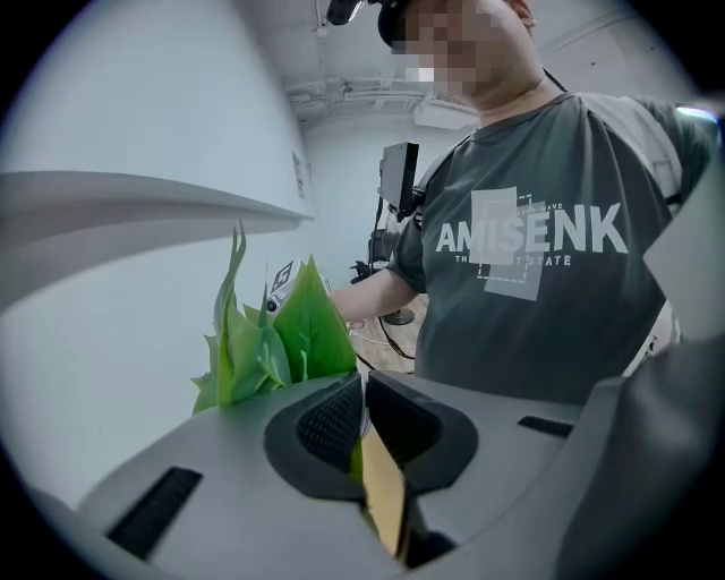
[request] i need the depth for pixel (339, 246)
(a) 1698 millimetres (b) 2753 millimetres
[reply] (b) 2753 millimetres
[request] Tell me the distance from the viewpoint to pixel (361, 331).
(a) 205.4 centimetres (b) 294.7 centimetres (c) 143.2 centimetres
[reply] (a) 205.4 centimetres
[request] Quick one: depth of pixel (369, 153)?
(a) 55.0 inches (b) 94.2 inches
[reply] (b) 94.2 inches
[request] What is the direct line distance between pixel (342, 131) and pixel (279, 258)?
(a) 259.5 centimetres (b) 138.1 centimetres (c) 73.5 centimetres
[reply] (a) 259.5 centimetres
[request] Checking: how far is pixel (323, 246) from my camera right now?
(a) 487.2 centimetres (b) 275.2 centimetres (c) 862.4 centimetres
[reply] (b) 275.2 centimetres
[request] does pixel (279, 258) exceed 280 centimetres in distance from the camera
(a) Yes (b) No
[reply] (b) No
